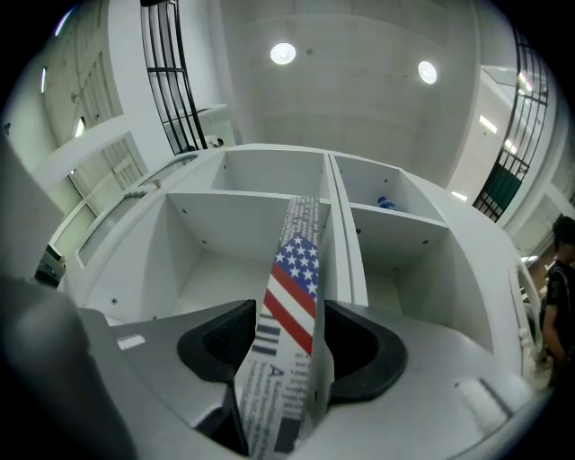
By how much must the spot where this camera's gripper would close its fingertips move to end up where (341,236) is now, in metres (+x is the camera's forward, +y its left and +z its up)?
(0.071, -0.081, 0.045)

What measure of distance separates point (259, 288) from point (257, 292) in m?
0.011

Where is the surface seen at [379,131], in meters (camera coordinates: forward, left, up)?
(2.309, -2.086, 2.258)

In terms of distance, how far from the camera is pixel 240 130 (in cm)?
256.9

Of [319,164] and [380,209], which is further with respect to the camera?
[319,164]

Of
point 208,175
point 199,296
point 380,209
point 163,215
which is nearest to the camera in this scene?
point 380,209

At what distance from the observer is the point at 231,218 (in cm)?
29.9

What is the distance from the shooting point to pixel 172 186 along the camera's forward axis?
0.281 m

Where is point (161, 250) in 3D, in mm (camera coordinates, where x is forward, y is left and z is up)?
(269, 320, -48)

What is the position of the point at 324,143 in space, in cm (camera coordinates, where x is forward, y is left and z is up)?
(290.5, -90.9, 214.3)

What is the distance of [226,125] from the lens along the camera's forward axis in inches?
97.99

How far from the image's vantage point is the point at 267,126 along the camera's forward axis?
2.836 m

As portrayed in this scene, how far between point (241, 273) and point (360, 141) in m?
3.672

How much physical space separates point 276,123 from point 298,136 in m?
0.630

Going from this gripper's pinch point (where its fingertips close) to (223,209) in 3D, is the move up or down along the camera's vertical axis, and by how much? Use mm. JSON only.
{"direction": "up", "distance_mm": 101}

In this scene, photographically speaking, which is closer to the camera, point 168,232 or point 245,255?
point 168,232

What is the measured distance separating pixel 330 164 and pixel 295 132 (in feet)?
11.009

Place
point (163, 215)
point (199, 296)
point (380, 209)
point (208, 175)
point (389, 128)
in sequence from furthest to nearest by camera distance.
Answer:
1. point (389, 128)
2. point (208, 175)
3. point (199, 296)
4. point (163, 215)
5. point (380, 209)

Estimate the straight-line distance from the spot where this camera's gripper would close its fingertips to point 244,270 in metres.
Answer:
0.321

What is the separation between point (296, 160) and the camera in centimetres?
46.5

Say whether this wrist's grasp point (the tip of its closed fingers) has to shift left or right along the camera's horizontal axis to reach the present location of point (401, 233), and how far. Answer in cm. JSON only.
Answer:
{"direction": "right", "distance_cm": 25.0}

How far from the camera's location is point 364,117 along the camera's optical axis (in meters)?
2.217

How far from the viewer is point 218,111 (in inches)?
87.91

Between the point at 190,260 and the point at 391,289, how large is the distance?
0.642m

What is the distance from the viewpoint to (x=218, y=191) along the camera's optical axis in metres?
0.258

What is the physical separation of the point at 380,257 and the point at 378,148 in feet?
11.842

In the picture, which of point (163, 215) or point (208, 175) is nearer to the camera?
point (163, 215)
